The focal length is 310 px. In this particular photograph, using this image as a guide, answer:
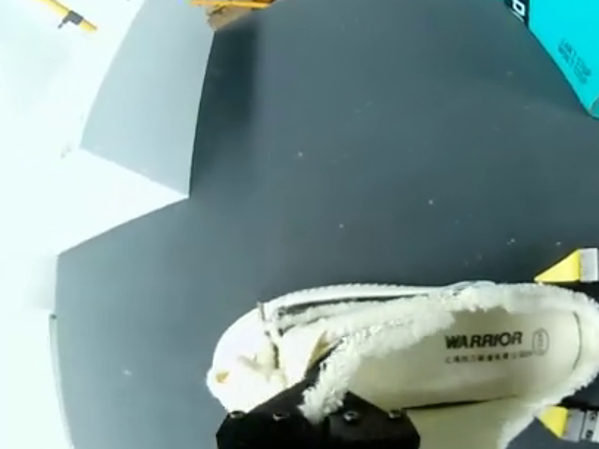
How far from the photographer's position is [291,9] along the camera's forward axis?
0.349m

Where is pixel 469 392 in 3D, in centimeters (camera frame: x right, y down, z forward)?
(10.2, 9.8, 14.6)

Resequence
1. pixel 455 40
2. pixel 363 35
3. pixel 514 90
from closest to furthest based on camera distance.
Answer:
1. pixel 514 90
2. pixel 455 40
3. pixel 363 35

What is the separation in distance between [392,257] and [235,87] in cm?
26.6

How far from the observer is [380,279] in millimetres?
217

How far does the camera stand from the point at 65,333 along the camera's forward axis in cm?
38.8

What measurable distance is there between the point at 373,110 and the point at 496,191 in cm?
12.5

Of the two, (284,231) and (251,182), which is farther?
(251,182)

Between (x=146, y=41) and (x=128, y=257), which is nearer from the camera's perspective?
(x=146, y=41)

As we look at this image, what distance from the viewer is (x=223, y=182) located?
0.995ft

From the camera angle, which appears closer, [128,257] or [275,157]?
[275,157]

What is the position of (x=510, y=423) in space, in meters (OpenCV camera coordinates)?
(0.100, 0.090, 0.098)

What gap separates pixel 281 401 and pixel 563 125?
0.951 ft

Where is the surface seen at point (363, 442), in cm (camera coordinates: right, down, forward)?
(1.7, 5.8, 6.7)

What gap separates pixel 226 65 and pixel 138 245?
0.823 feet

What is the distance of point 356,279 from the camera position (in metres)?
0.224

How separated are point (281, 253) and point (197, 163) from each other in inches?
6.00

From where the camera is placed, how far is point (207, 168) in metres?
0.319

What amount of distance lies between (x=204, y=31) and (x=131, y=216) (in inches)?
11.20

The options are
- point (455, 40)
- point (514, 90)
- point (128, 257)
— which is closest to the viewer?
point (514, 90)

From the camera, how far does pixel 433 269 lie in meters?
0.204

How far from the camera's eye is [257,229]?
272mm

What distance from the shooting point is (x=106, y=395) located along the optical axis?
313mm
